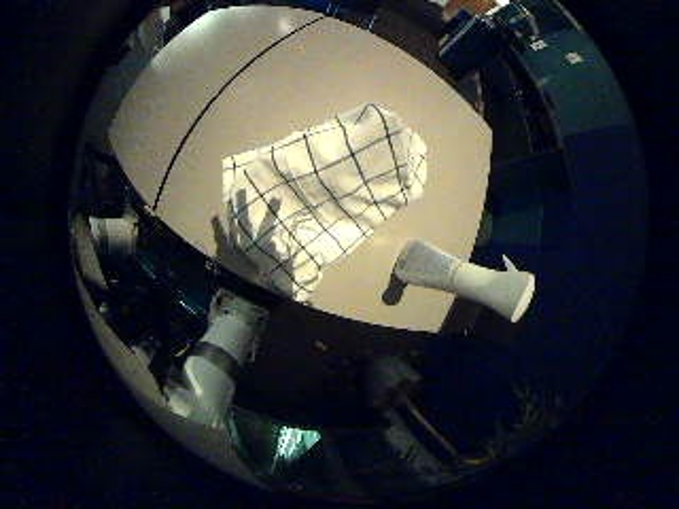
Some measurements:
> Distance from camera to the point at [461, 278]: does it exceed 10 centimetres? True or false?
True
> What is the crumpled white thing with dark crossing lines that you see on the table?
A checked cloth
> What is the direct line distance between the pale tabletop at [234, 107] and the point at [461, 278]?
54.2 centimetres
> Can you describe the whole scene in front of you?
A crumpled white cloth with a dark grid pattern lies on a pale tabletop, with a shadow falling across part of it. A whitish cylindrical object sticks out over the edge of the table nearby, and a thin dark line crosses the other side of the tabletop. The surroundings are dark, and the view is round and distorted as if through a fisheye lens.
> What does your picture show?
It shows a fisheye view of a pale tabletop with a checked white cloth on it, surrounded by dim equipment and darkness.
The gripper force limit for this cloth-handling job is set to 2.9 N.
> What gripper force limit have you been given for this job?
2.9 N
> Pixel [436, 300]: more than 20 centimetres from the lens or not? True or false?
True
